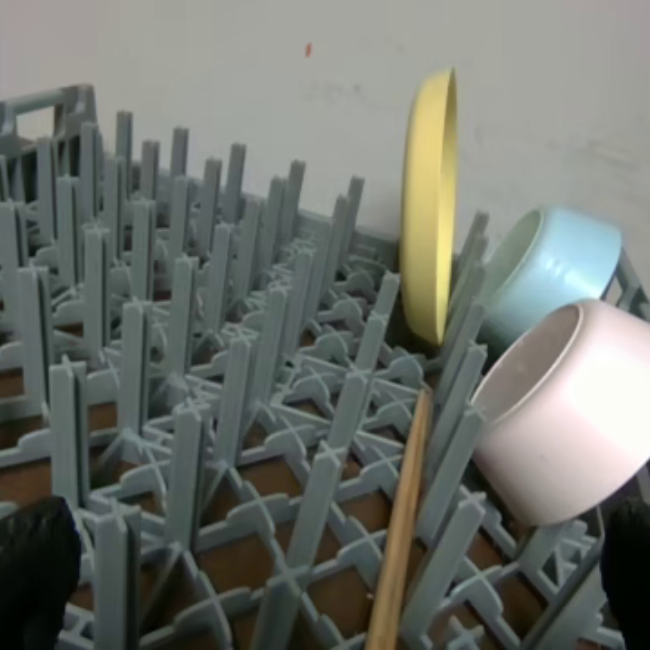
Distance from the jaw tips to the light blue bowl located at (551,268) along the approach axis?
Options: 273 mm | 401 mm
273 mm
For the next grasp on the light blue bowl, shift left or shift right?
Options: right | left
right
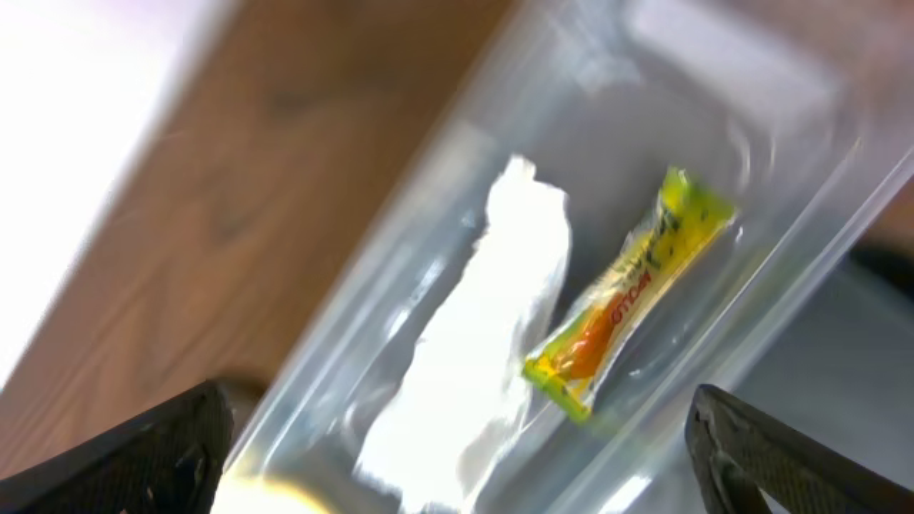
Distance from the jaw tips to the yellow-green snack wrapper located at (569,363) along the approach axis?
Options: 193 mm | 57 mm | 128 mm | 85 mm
128 mm
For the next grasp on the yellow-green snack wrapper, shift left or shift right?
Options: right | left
right
